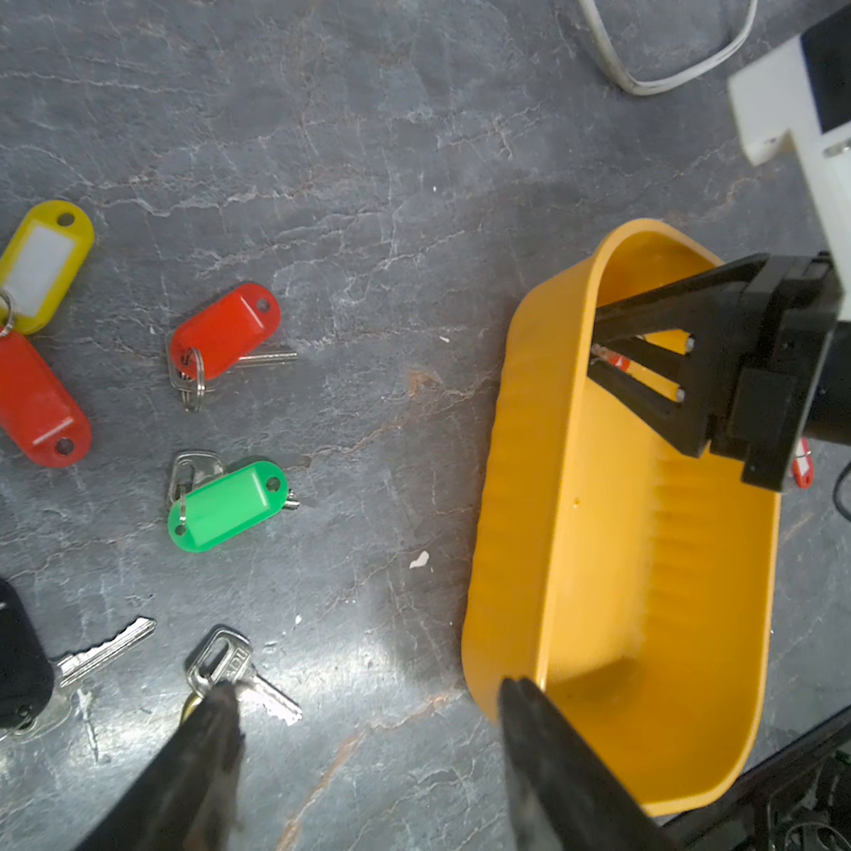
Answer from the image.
- Is the gripper to the right of the red-tagged key located at [8, 376]?
[A] Yes
[B] No
- [A] Yes
- To land on the black-tagged key located at [3, 666], should the red-tagged key located at [8, 376] move up or down on screen?
[A] up
[B] down
- [B] down
- State whether the fingertips appear to the right or left of the black-tagged key located at [3, 666] in the image.
[A] left
[B] right
- [B] right
- In a straight line, is the yellow tag more than 32 centimeters from where the gripper's fingertips are?
[A] No
[B] Yes
- [A] No
